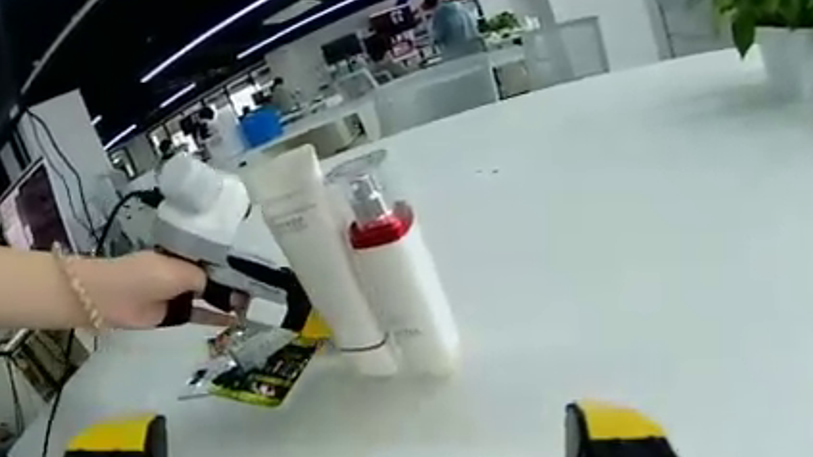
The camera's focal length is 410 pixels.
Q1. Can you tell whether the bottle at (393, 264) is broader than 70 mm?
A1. Nope.

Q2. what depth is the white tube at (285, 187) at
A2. About 256 mm.

